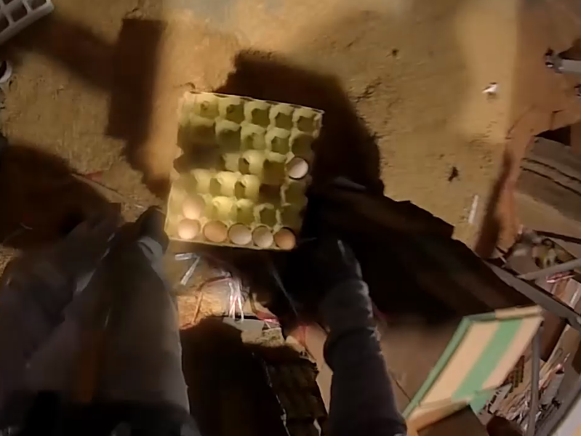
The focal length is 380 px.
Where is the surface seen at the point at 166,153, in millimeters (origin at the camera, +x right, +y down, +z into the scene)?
(-328, -171, 952)

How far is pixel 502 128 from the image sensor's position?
1.30m

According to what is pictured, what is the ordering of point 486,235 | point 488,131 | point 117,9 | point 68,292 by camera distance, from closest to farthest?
point 68,292
point 117,9
point 488,131
point 486,235

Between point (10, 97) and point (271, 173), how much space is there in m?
0.74

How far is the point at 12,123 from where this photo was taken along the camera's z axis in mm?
799

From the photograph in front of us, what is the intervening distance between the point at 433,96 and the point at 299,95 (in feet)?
1.59

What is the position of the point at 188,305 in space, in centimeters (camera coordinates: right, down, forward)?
(-30.0, 27.1, 110.8)

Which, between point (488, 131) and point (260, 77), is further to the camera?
point (488, 131)

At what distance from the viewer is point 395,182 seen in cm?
117.6

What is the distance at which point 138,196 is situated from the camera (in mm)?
974

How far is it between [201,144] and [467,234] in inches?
45.45

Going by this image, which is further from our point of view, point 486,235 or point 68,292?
point 486,235

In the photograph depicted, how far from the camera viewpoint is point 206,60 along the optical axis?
0.91m

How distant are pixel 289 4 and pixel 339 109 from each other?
13.08 inches

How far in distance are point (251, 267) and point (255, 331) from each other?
261 millimetres

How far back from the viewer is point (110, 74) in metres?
0.86

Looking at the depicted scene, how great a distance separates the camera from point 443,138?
1.21 metres

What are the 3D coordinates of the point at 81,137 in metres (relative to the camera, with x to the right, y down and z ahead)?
(-0.555, -0.211, 0.885)

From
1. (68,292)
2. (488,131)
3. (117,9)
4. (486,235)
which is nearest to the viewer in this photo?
(68,292)

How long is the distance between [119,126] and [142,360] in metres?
0.62

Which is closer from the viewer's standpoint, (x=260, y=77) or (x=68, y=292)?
(x=68, y=292)

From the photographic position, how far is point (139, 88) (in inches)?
34.88

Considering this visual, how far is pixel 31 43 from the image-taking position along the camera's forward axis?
74.7 centimetres
